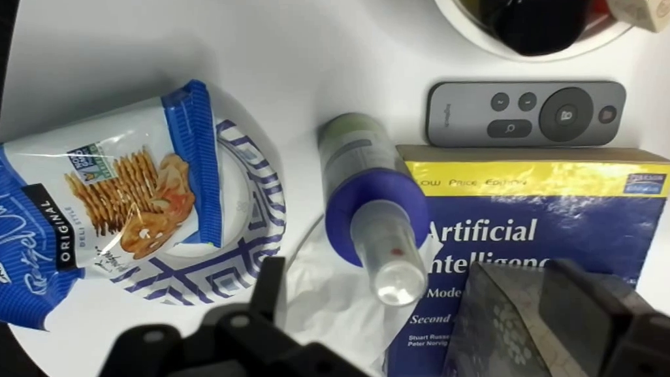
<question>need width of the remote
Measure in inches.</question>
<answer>1.8</answer>
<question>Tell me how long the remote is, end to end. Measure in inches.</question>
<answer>5.5</answer>
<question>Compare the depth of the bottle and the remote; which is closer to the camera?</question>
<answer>bottle</answer>
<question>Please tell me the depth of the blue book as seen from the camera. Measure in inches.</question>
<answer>13.1</answer>
